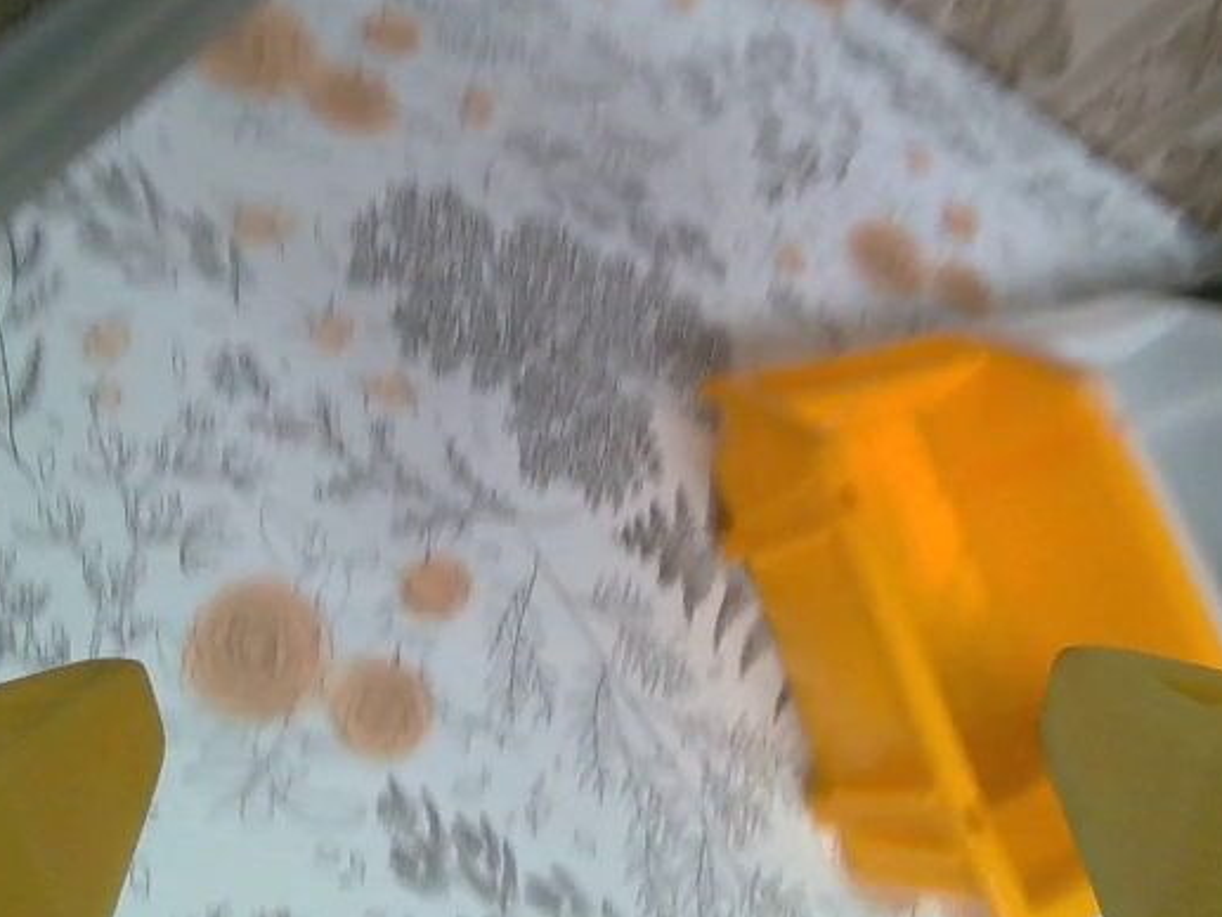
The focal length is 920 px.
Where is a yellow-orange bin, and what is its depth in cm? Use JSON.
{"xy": [944, 511], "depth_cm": 36.7}
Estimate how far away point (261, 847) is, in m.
0.250
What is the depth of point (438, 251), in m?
0.341
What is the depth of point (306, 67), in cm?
35.3
